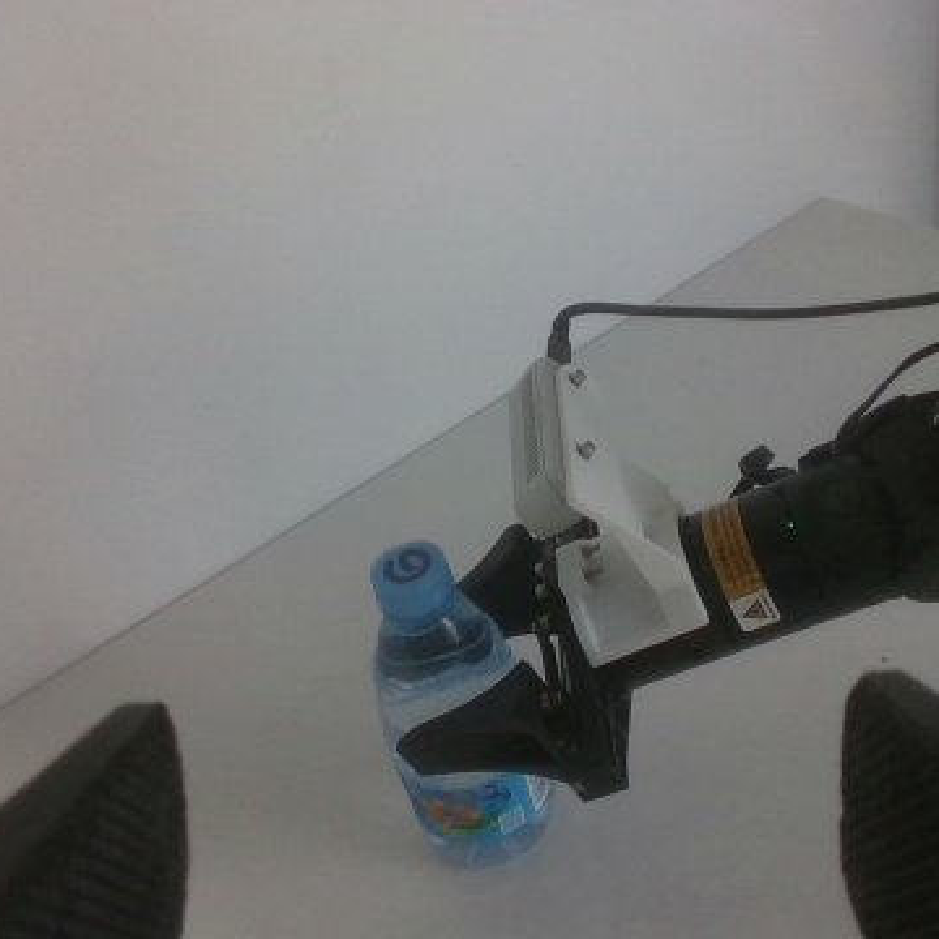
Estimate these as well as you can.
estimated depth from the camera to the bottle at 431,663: 46.1 centimetres
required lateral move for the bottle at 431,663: left
